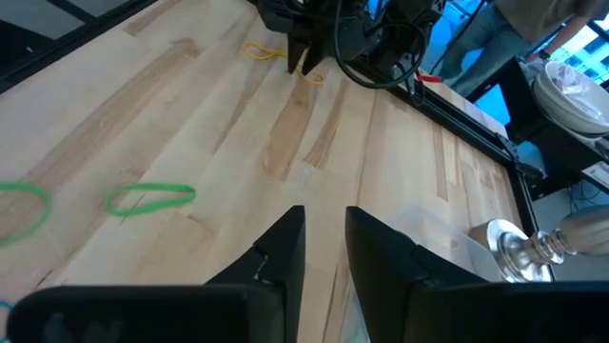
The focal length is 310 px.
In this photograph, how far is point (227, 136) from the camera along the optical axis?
370mm

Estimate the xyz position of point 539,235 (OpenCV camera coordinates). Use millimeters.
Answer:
(328, 91, 425)

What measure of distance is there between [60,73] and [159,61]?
10.5 centimetres

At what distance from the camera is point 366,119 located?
1.722 feet

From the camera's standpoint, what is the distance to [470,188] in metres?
0.559

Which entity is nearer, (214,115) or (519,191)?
(214,115)

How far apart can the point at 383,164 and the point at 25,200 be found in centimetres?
41.8

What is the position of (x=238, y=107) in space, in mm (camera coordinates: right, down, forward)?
(-84, -82, 403)

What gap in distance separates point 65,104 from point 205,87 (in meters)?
0.150

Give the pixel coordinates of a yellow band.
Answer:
(260,48)

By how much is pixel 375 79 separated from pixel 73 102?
486 mm

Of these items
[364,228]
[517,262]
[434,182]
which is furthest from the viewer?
[434,182]

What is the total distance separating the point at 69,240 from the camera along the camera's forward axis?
0.242 m

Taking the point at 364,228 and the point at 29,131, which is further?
the point at 29,131

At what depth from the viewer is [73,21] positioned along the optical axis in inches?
13.90

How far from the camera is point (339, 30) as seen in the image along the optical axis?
0.398 meters

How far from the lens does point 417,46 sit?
531mm

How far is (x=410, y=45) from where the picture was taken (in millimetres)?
537
